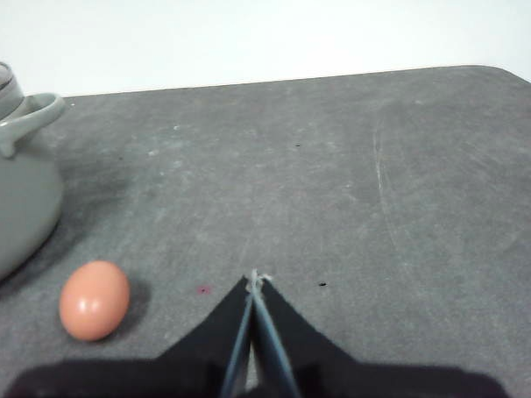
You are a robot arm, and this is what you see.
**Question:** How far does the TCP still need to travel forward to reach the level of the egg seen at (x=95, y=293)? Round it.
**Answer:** 4 inches

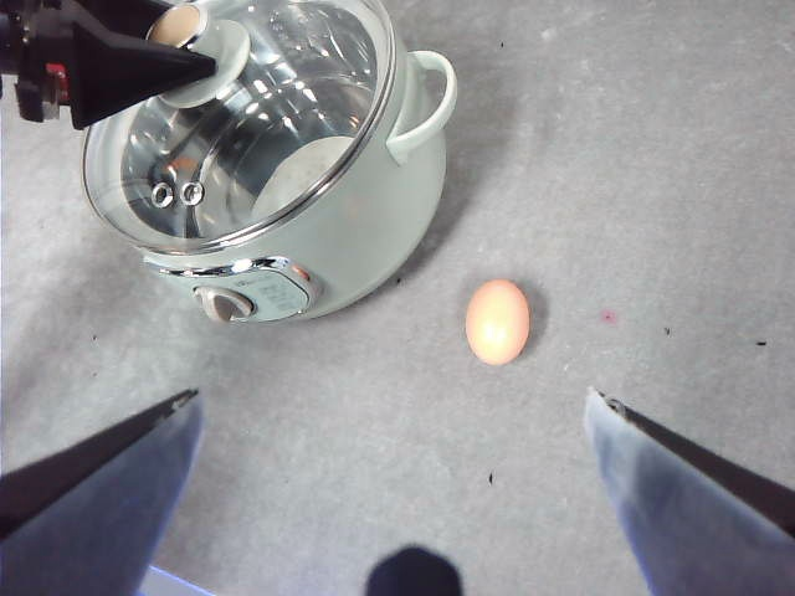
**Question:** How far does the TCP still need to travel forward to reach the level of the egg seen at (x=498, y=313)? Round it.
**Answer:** 9 inches

